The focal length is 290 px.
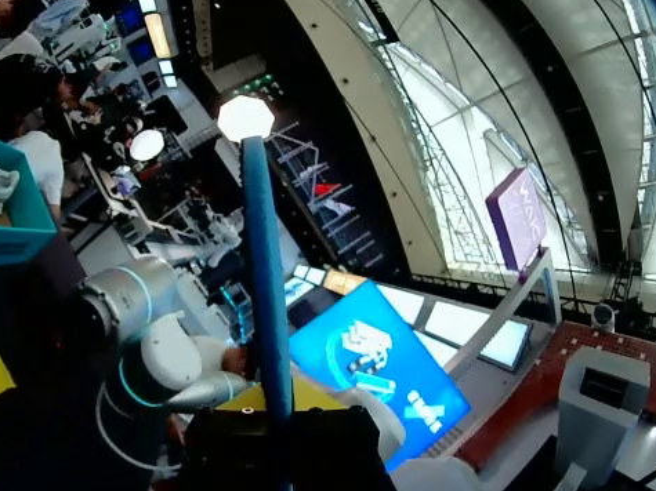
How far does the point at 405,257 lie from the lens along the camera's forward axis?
21.906 ft

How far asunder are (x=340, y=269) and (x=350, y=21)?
18.101ft

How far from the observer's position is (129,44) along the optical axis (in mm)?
3938

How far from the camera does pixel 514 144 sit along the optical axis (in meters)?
3.816

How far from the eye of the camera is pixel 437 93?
457.3 centimetres

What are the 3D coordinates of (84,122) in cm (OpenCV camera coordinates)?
(-179.8, -101.5, 151.0)

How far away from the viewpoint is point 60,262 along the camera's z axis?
2.070ft

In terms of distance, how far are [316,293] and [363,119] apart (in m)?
3.945

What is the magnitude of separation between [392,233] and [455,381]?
516.8 centimetres

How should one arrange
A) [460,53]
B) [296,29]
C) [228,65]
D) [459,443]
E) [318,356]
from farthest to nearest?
[228,65], [296,29], [460,53], [459,443], [318,356]

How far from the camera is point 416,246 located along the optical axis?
6226 mm

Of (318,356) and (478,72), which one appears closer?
(318,356)

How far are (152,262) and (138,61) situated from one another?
6.830 meters

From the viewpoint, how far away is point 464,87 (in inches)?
159.73

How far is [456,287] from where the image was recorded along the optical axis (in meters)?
5.198

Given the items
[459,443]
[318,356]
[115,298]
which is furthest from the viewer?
[459,443]

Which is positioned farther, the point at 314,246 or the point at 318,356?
the point at 314,246

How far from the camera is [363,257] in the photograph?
6.832 metres

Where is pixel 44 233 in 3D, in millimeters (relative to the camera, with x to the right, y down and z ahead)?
(-672, -46, 455)

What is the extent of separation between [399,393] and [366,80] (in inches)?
216.27

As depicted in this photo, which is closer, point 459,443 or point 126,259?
point 459,443

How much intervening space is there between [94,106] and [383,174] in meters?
5.107

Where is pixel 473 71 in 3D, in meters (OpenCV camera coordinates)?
(2.416, -2.805, 3.664)
